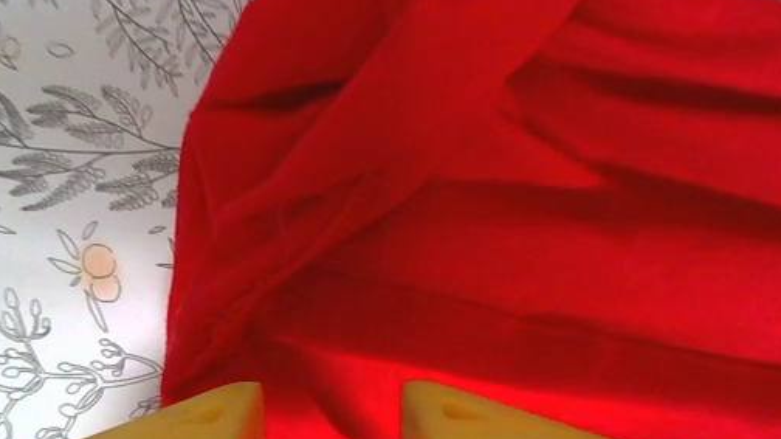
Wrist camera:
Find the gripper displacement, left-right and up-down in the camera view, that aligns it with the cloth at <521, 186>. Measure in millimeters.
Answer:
Right 45 millimeters / up 10 millimeters
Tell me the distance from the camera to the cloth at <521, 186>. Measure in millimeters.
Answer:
142 millimeters
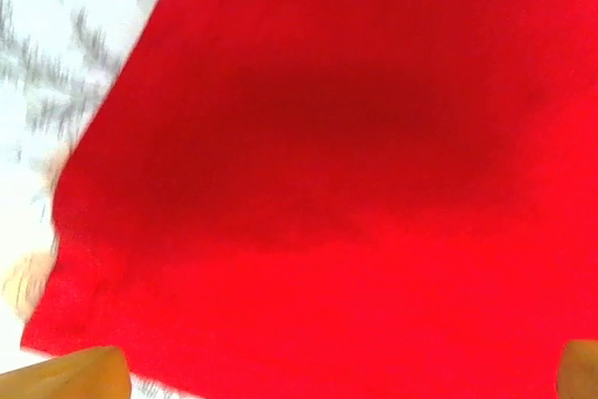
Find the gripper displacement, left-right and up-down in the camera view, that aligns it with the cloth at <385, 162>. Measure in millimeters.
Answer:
Right 15 millimeters / up 17 millimeters
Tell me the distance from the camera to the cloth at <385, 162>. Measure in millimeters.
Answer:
150 millimeters
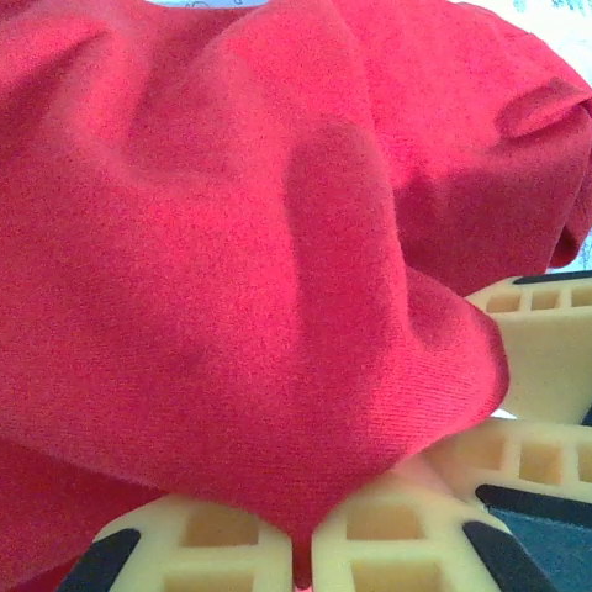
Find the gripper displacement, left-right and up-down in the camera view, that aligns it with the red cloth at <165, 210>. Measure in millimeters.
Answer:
Left 28 millimeters / up 45 millimeters
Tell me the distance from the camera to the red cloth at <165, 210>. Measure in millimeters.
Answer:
98 millimeters
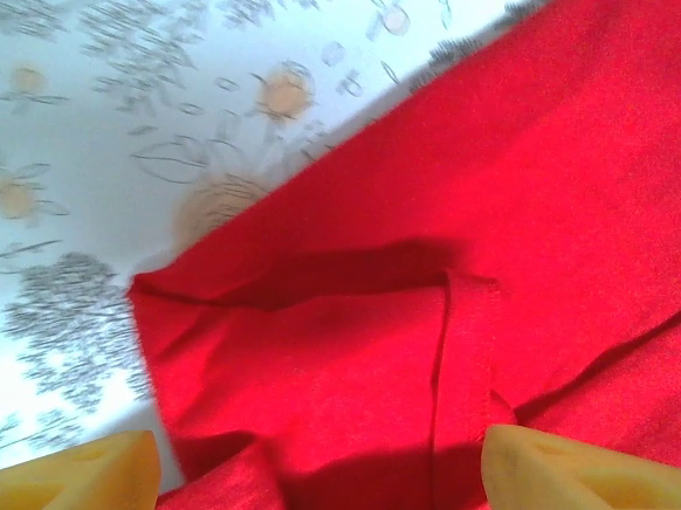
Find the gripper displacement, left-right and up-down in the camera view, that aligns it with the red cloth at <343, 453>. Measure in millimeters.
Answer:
Right 9 millimeters / down 48 millimeters
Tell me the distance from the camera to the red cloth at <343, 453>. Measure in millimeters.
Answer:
154 millimeters
